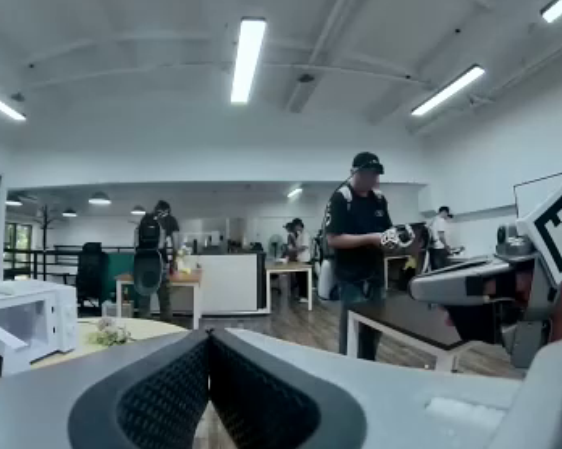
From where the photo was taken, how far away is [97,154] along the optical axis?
3.286 meters

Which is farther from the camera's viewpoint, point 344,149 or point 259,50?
point 344,149

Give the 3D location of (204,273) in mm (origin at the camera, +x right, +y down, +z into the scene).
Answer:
(-1197, 809, 3739)

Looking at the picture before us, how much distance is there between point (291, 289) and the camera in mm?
5745

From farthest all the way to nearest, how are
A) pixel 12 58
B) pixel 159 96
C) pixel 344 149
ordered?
pixel 344 149 → pixel 159 96 → pixel 12 58

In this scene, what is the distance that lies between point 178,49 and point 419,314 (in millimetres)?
3953

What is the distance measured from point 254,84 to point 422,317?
153.50 inches

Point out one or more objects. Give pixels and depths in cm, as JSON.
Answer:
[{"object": "microwave", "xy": [16, 318], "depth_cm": 59.2}]

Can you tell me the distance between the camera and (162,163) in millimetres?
3609

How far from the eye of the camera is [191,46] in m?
2.733

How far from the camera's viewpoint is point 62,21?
163.0cm

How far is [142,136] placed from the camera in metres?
3.540

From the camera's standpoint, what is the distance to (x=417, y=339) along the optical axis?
1.104 metres

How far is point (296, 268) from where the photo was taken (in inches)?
177.31

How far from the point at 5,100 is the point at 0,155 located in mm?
1913

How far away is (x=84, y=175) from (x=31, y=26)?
2.484 metres

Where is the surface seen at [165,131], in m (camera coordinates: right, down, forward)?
(-1.919, -1.610, 3.659)

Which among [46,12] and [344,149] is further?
[344,149]
